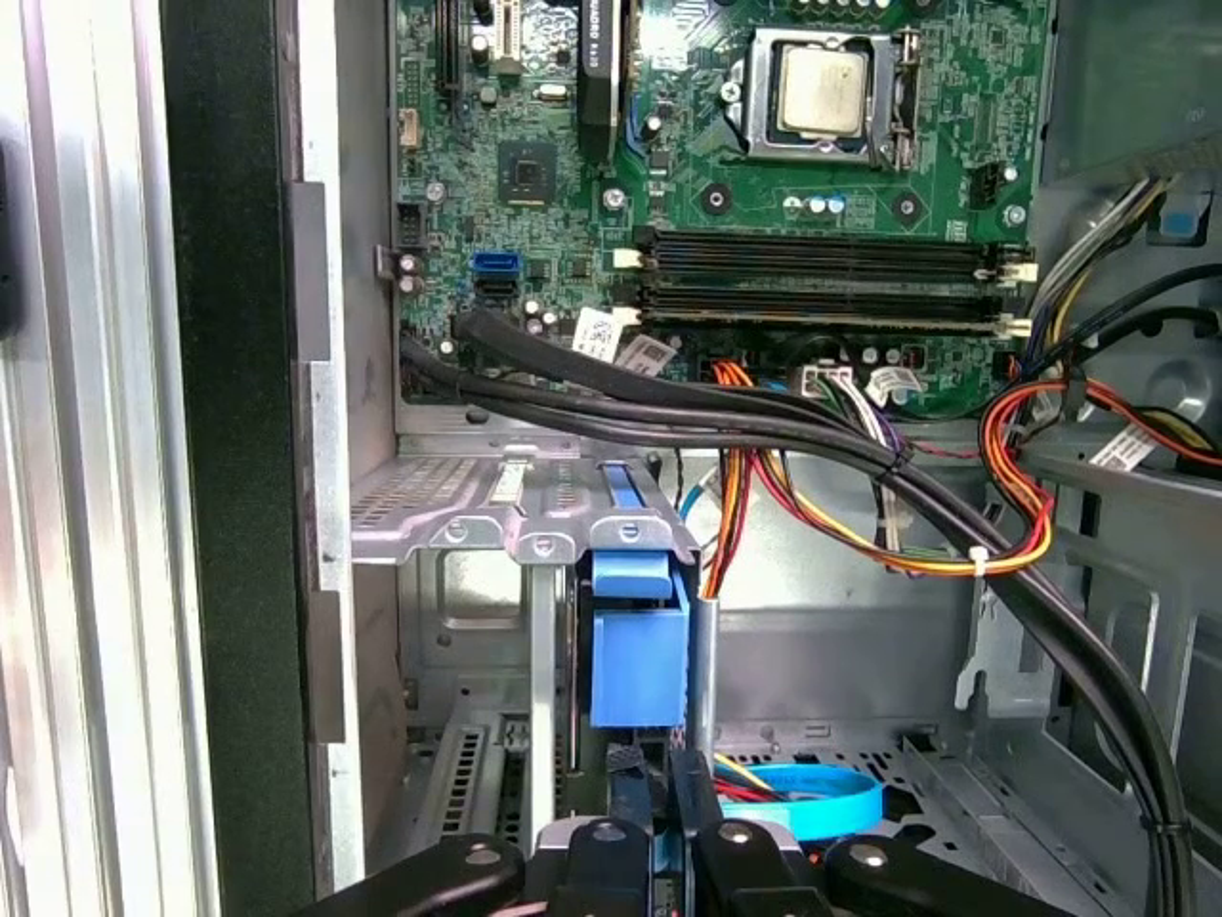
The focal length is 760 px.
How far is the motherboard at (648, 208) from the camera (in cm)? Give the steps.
Actual size ≈ 24.1 cm
Opposite edges: (398, 208), (1030, 208)
Size in the image = 1030 - 398 = 632 px
Depth = focal length * actual size / size in the image = 760 * 24.1 / 632 = 29.0 cm
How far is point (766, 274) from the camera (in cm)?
28.7
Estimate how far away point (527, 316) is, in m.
0.285
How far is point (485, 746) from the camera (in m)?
0.297
